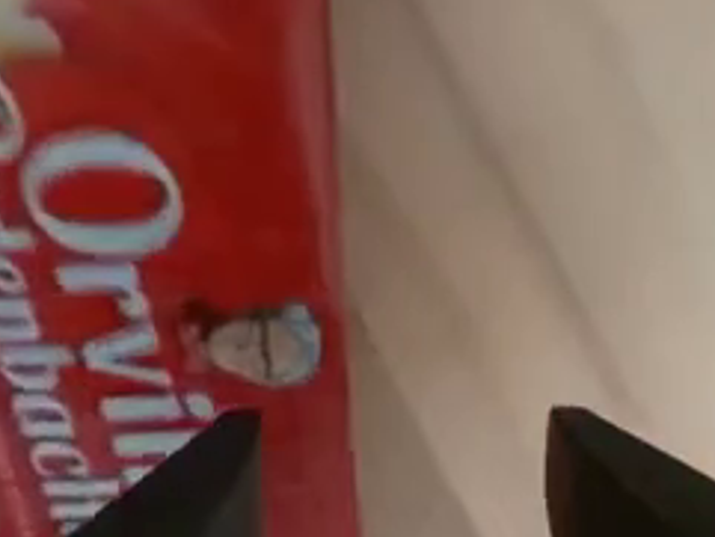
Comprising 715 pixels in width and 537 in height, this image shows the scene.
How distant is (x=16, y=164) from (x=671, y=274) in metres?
0.086

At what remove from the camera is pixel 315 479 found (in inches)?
4.93

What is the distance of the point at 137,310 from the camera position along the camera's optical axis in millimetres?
117

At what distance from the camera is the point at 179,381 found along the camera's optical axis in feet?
0.391

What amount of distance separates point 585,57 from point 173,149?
5.3cm

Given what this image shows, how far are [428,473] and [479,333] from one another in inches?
0.84

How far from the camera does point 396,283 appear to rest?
12.7cm

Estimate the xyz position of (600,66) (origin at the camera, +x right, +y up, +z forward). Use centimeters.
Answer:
(3.1, 2.6, 12.3)

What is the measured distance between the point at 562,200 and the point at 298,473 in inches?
1.95

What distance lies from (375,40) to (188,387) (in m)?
0.049

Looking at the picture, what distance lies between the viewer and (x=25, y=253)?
0.114 meters

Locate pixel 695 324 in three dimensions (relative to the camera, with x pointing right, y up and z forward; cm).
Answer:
(4.6, -0.8, 13.4)

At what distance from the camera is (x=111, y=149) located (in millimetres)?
112

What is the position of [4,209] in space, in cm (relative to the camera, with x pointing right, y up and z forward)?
(-4.2, 0.7, 11.2)

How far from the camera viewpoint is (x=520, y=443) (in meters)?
0.135

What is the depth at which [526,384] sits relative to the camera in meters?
0.133

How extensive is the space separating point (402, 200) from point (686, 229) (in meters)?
0.039

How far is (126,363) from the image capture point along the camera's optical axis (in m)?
0.118
